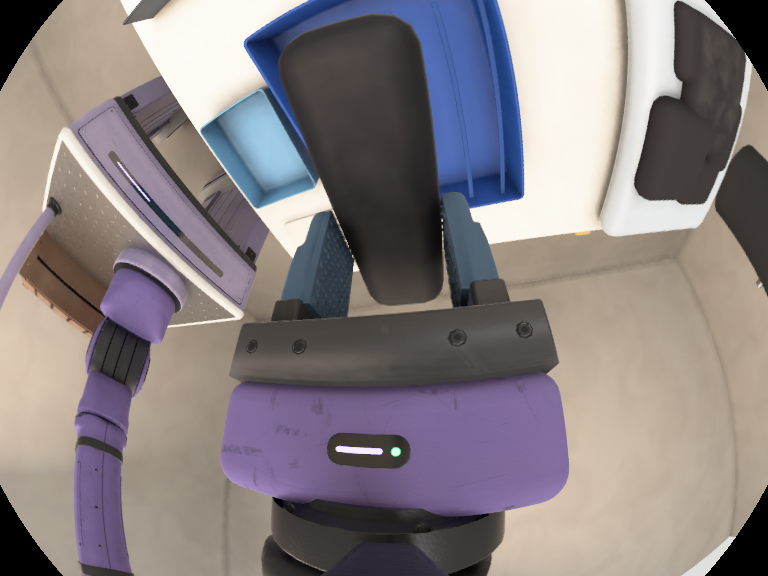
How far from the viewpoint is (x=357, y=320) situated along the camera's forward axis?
0.233 ft

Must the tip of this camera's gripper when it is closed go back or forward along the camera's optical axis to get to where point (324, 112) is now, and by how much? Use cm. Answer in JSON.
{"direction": "back", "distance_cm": 5.9}

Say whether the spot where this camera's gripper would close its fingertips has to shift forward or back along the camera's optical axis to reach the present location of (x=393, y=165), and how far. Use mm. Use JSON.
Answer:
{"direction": "back", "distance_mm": 42}

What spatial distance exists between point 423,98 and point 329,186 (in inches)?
1.95

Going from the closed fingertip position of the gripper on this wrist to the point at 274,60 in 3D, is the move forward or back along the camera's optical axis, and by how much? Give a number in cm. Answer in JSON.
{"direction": "forward", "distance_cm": 9.1}

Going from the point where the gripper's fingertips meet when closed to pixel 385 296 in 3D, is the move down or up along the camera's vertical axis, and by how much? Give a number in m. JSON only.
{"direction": "down", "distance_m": 0.034}

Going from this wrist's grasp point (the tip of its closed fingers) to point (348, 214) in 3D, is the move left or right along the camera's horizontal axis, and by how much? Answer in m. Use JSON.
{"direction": "left", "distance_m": 0.019}

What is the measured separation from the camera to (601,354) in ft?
4.604

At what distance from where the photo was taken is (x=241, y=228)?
2.254ft

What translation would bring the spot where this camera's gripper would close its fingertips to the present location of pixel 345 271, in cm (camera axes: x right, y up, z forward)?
(-2.4, -2.1, 0.2)

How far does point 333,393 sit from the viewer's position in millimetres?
61

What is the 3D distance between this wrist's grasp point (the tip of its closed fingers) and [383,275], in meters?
0.025

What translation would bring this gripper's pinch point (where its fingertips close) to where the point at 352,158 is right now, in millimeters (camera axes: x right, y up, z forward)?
(-15, 17, -44)

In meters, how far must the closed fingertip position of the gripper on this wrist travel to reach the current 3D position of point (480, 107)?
0.314

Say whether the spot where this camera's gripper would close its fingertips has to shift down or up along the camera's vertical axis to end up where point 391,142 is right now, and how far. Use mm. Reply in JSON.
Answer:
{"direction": "up", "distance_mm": 20}

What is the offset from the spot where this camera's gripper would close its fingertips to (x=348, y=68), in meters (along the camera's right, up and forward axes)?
(-0.015, 0.036, -0.071)

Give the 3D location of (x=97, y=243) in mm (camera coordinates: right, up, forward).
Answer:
(-631, 98, 313)

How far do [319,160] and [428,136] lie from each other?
1.61 inches

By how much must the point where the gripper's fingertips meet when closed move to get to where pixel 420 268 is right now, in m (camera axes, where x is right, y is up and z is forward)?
(0.015, -0.019, 0.006)

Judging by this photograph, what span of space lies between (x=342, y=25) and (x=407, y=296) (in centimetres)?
13.8
